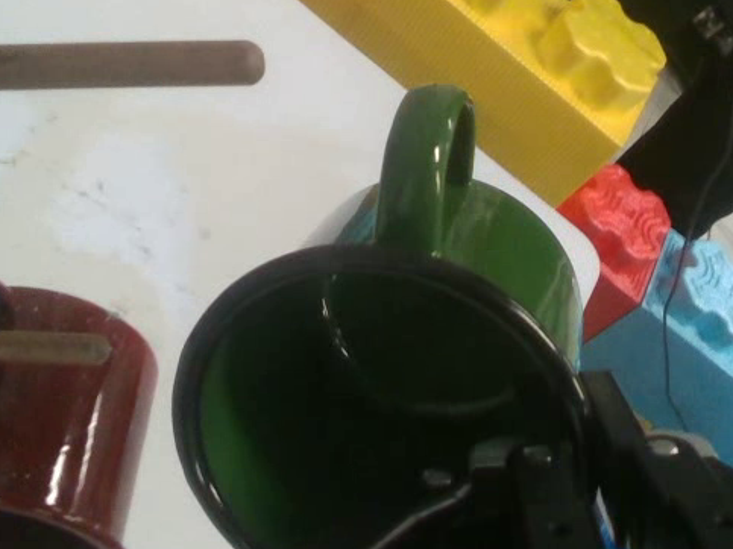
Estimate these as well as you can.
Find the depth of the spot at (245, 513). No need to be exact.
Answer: Close to 20 centimetres.
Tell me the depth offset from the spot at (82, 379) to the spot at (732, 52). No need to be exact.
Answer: 73 centimetres, approximately.
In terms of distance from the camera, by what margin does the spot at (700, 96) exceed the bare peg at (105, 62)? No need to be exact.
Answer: 91 centimetres behind.
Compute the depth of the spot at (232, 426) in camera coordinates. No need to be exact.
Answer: It's 20 centimetres away.
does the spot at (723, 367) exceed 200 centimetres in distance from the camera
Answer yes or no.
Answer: no
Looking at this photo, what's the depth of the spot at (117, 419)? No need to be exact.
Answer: Its depth is about 32 centimetres.
